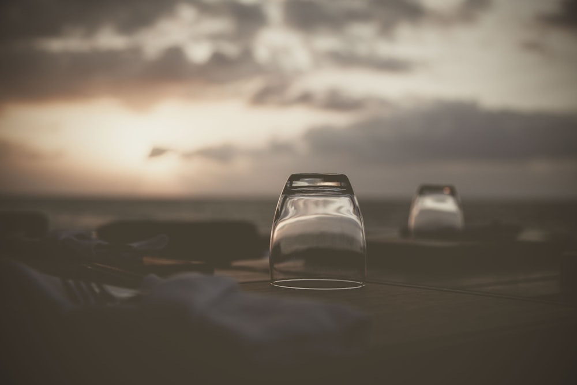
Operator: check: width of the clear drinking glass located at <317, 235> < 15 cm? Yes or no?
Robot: yes
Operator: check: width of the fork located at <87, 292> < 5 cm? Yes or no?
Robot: yes
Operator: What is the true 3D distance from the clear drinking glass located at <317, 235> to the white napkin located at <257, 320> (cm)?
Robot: ~26.3 cm
